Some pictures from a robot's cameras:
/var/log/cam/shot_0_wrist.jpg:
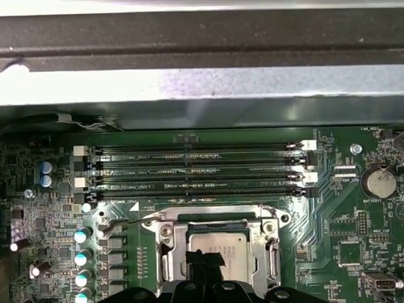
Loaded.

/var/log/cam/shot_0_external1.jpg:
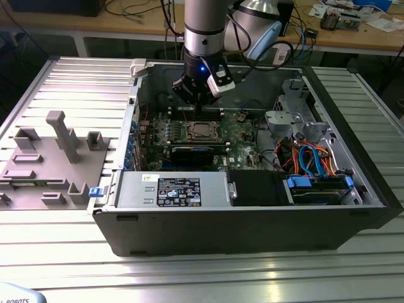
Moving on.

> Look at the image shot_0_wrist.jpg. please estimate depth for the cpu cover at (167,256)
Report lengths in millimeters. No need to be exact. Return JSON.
{"value_mm": 202}
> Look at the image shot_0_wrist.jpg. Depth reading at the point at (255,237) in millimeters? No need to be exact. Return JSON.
{"value_mm": 206}
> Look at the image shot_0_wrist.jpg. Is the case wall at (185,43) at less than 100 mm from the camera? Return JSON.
{"value": true}
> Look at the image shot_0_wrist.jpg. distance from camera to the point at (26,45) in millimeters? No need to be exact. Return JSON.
{"value_mm": 61}
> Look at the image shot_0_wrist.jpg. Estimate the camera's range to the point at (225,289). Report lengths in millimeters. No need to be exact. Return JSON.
{"value_mm": 112}
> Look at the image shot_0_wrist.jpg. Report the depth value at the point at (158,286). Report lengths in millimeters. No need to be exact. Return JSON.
{"value_mm": 202}
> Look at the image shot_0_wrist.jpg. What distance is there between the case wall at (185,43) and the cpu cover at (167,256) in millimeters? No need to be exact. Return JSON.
{"value_mm": 168}
